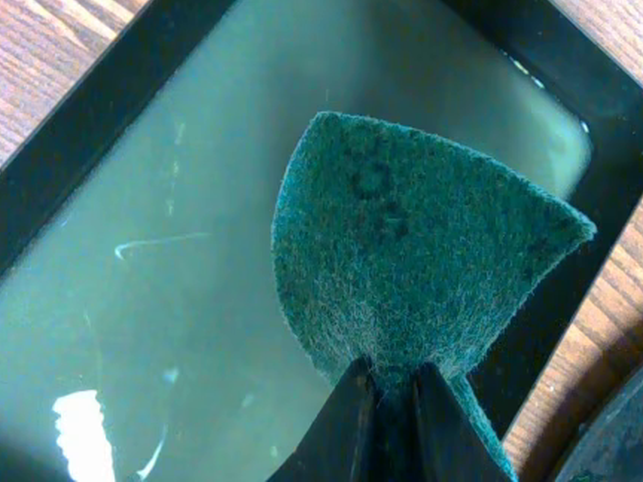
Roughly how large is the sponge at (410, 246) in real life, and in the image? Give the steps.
Physical size ≈ 5.6 cm
Edges: (329, 380), (470, 149)
Apparent size = √((470 − 329)² + (380 − 149)²) = 271 px
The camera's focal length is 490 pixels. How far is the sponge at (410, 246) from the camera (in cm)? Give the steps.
Distance from the camera = focal length × physical size ÷ apparent size = 490 × 5.6 ÷ 271 = 10.1 cm
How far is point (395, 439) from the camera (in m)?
0.08
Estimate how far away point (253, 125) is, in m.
0.19
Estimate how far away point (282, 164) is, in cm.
19.6
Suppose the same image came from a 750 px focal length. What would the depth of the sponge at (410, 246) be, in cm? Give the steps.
Distance from the camera = focal length × physical size ÷ apparent size = 750 × 5.6 ÷ 271 = 15.5 cm
